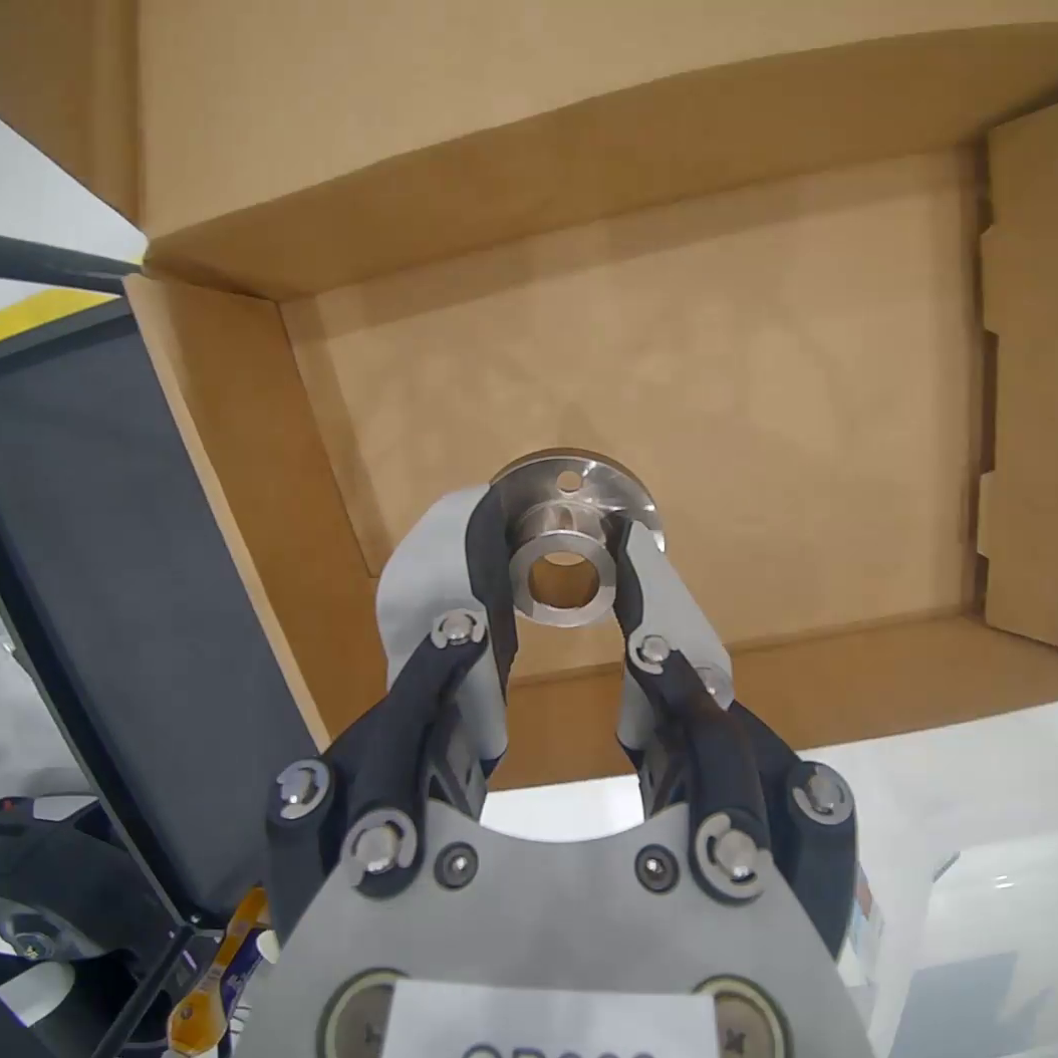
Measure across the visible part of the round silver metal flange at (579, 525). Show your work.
True size ≈ 4.9 cm
Opposite edges: (565, 449), (598, 619)
Size in pixels = √((598 − 565)² + (619 − 449)²) = 173 px
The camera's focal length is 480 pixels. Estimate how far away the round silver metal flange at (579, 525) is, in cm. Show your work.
Depth = focal length × true size ÷ size in pixels = 480 × 4.9 ÷ 173 = 13.6 cm
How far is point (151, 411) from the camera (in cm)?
44.1
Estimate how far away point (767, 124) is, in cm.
13.5
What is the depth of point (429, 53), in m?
0.12
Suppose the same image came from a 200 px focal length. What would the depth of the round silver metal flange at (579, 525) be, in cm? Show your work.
Depth = focal length × true size ÷ size in pixels = 200 × 4.9 ÷ 173 = 5.7 cm
